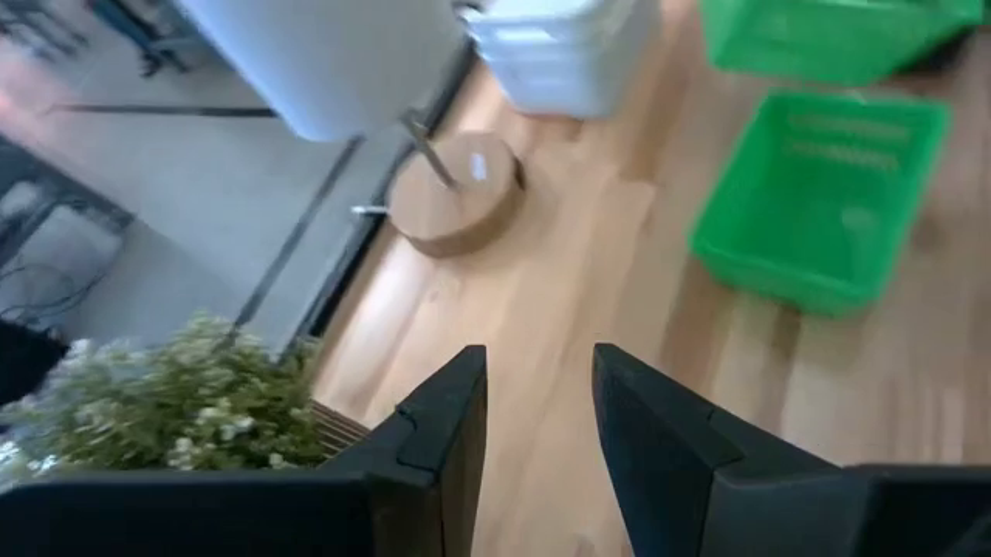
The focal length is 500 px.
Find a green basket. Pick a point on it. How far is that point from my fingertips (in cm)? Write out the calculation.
Where the fingertips would meet: pixel (545, 370), depth ≈ 11.0 cm
Green basket: pixel (807, 217), depth ≈ 38.5 cm
Ahead = object depth − fingertip depth = 38.5 − 11.0 = 27.5 cm
Right of the fingertips ≈ 22.9 cm
Down from the fingertips ≈ -7.0 cm
Total distance = √(ahead² + right² + down²) = √(27.5² + 22.9² + (-7.0)²) = 36.5 cm
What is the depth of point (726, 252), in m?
0.336
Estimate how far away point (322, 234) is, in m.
2.138
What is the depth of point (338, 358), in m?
0.494
